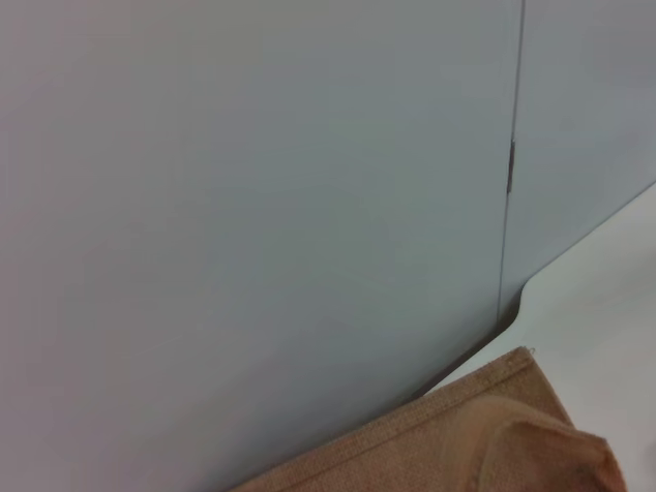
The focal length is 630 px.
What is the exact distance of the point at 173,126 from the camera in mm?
298

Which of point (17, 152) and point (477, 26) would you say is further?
point (477, 26)

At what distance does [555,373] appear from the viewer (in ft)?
1.572

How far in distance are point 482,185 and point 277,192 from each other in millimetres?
187

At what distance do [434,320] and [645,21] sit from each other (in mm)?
286

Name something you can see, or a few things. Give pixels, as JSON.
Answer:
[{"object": "handbag", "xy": [495, 444]}]

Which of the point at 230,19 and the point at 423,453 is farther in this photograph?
the point at 423,453

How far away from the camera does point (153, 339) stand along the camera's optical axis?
1.166ft

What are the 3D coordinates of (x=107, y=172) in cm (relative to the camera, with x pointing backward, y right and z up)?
(-29.0, -10.1, 3.4)

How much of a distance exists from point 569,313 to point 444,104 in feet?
0.744

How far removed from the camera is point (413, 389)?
564mm

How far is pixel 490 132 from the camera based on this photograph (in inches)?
17.60

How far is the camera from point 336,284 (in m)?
0.428

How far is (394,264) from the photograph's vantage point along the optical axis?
45.7 centimetres

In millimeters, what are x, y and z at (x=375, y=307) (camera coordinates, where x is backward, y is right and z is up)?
(-468, 35, -46)

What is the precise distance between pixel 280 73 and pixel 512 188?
250 mm

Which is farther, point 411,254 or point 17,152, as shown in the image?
point 411,254

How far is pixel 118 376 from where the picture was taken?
0.354m
